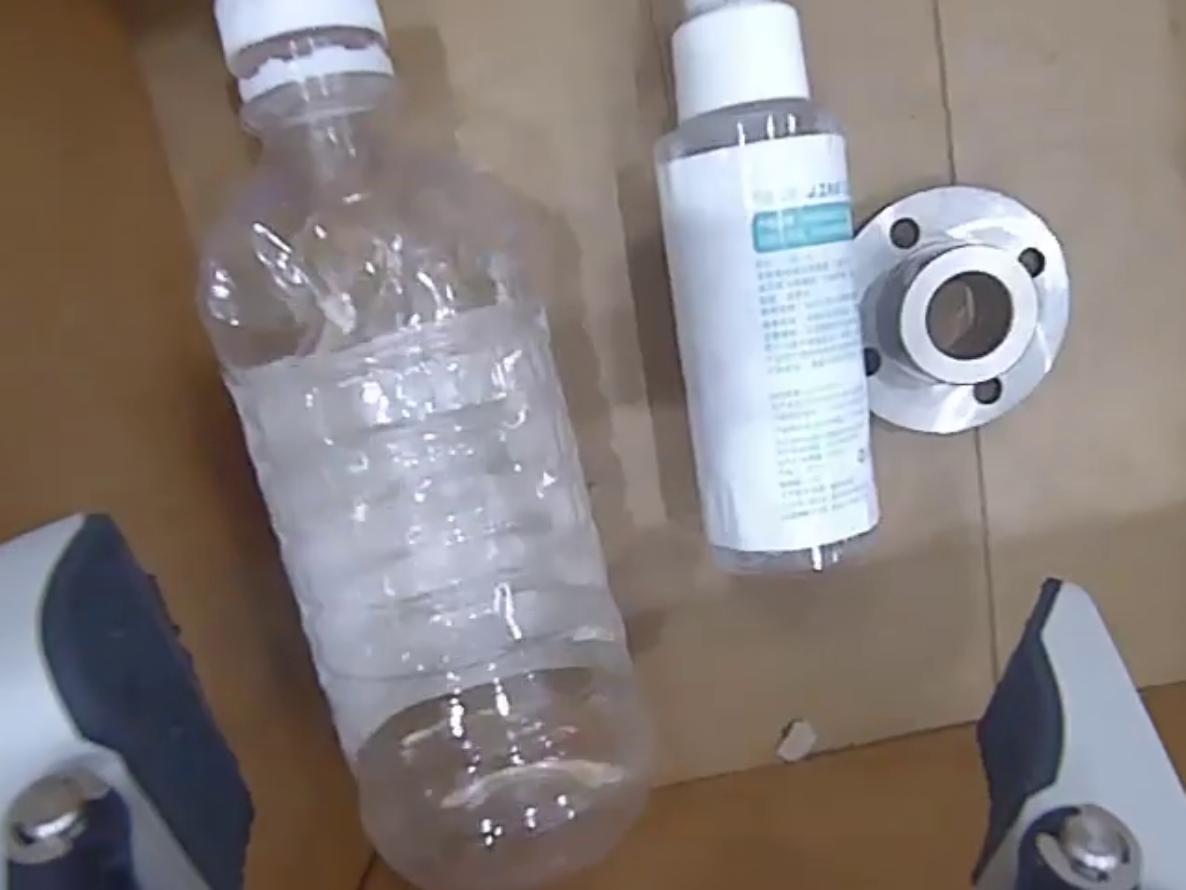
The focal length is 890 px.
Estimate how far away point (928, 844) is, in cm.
20.3
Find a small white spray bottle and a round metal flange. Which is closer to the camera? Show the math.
Small white spray bottle: pixel (753, 164), depth ≈ 17.2 cm
Round metal flange: pixel (961, 280), depth ≈ 19.8 cm
Comparison: 17.2 < 19.8
Closer: small white spray bottle
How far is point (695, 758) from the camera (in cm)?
24.4
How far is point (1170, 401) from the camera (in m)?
0.215
